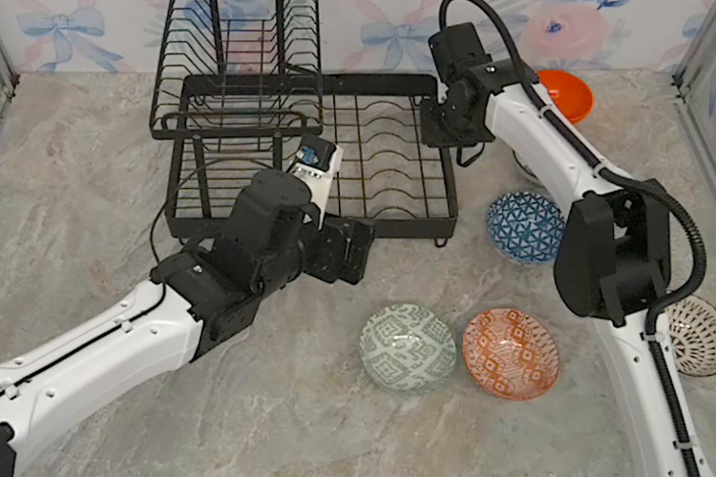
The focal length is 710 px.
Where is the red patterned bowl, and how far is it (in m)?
(511, 356), 0.904 m
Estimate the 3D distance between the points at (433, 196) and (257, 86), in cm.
31.4
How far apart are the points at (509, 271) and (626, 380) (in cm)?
32.4
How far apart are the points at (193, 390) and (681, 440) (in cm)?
54.2
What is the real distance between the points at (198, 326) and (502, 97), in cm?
41.9
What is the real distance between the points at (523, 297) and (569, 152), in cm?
33.0
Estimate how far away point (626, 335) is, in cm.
67.5
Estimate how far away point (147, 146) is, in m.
1.131
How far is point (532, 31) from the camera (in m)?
1.187
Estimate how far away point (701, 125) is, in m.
1.220
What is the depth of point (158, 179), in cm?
108.9
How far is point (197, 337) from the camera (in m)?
0.576
